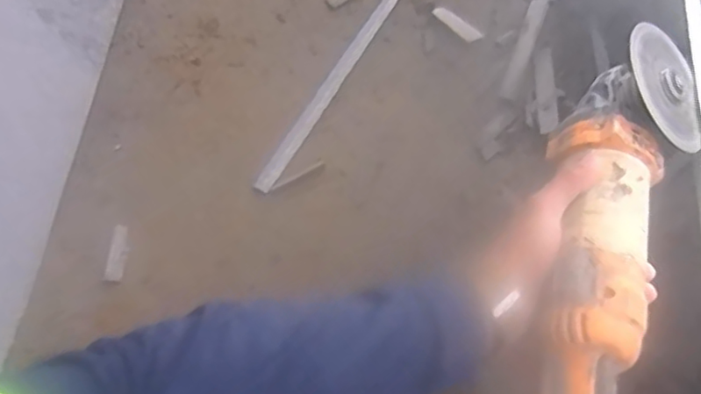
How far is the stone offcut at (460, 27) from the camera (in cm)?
78.5
